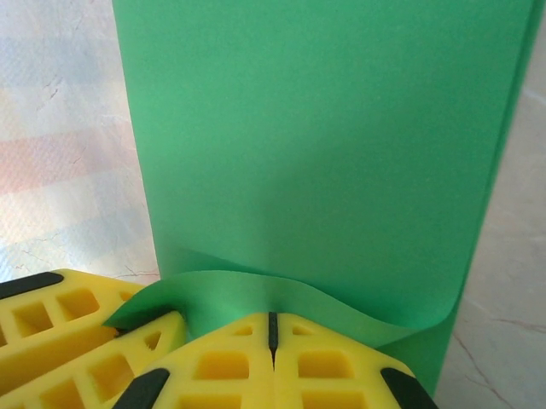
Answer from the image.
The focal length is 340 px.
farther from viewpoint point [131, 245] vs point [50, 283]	point [131, 245]
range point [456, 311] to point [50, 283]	113 mm
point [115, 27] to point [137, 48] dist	11 mm
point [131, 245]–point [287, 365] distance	91 mm
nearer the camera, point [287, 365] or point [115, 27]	point [287, 365]
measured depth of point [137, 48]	94 mm
